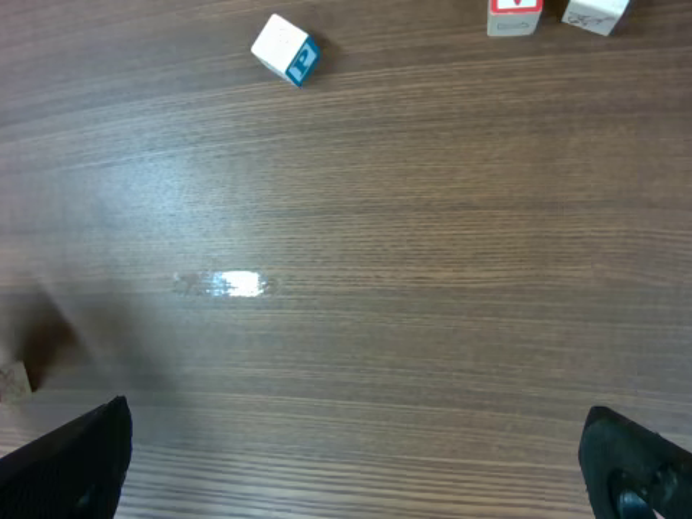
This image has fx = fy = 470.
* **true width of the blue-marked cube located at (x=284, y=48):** 4.1 cm
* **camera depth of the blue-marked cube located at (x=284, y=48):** 31.2 cm
